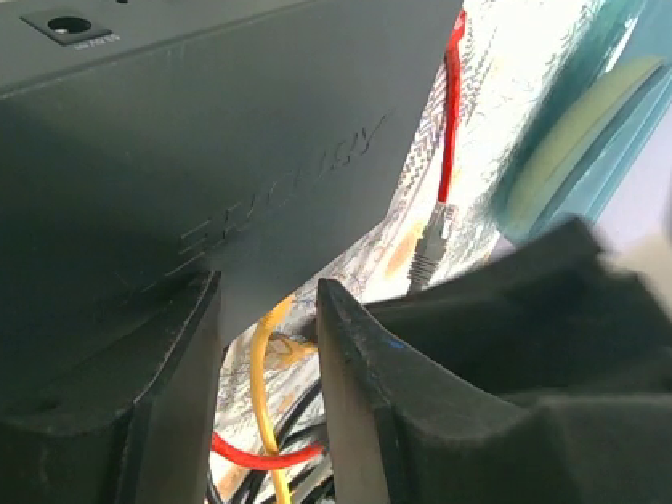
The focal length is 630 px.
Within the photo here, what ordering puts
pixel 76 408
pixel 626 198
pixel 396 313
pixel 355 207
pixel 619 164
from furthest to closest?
pixel 626 198 > pixel 619 164 > pixel 396 313 > pixel 355 207 > pixel 76 408

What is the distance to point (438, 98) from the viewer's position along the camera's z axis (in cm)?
30.0

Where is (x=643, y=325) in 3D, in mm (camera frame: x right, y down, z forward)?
(106, 25, 229)

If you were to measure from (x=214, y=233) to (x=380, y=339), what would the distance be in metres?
0.05

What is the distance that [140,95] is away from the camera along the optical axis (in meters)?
0.10

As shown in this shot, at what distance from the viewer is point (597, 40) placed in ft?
1.80

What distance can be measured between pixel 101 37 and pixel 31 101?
0.02 metres

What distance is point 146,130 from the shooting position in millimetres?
101

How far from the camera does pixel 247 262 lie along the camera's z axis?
16.3 centimetres

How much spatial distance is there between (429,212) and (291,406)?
0.15 m

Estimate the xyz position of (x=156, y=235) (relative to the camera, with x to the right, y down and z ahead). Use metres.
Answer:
(-0.035, -0.003, 0.120)

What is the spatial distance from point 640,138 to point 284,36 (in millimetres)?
462

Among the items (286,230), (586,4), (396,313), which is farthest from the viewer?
(586,4)

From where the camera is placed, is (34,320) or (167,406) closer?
(167,406)

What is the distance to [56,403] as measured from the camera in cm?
7.2

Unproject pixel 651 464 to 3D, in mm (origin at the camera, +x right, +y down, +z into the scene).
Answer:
(16, 11, 34)

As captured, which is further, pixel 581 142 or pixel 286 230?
pixel 581 142

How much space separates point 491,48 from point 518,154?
23.9cm

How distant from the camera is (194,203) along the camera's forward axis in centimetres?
12.6

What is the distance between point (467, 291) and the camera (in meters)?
0.25

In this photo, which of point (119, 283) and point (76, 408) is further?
point (119, 283)

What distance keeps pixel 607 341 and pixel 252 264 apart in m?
0.14

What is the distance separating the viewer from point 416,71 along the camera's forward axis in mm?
186
